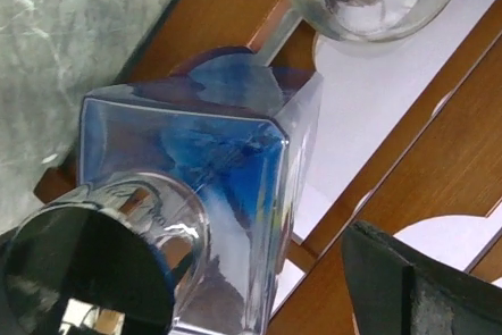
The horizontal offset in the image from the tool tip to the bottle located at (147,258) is 0.007 m to the left.
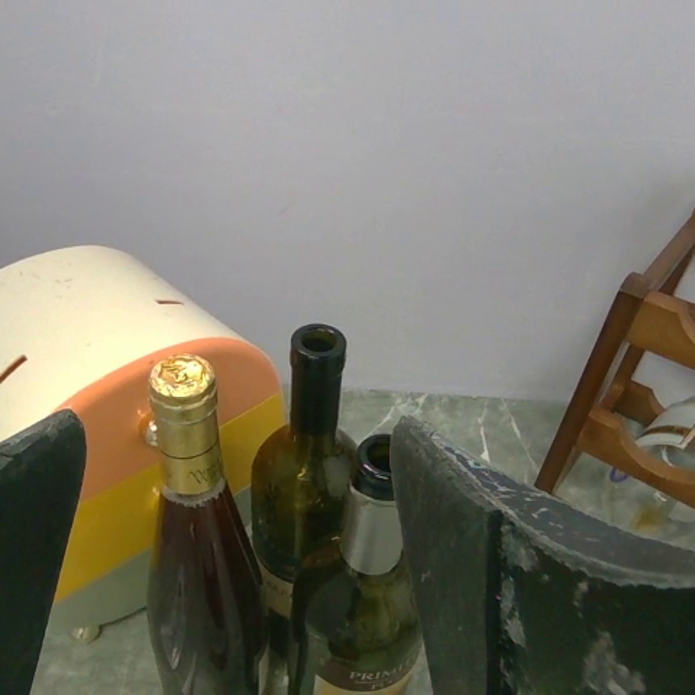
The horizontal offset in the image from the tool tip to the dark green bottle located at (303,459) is 0.029 m to the right.
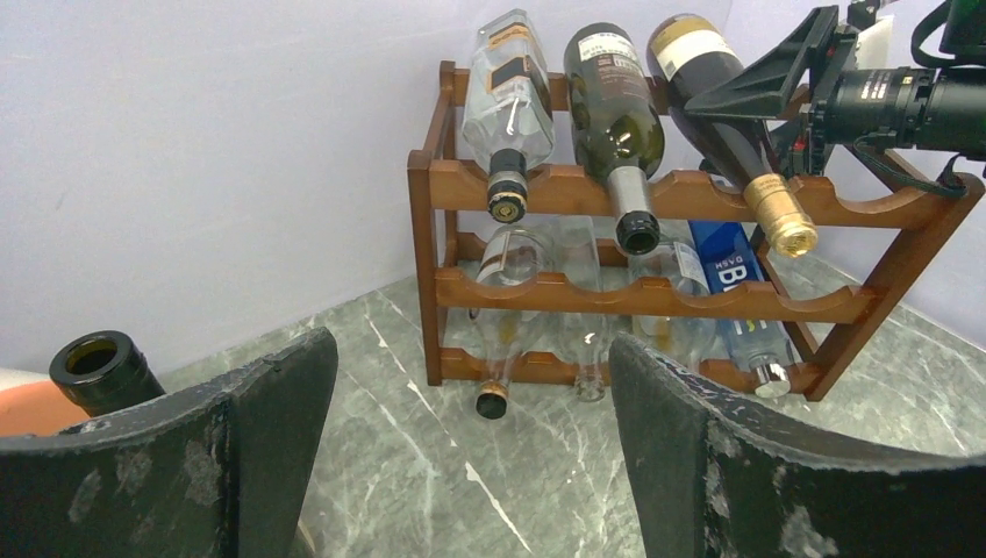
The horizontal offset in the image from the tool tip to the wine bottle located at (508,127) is 0.017 m to the right.
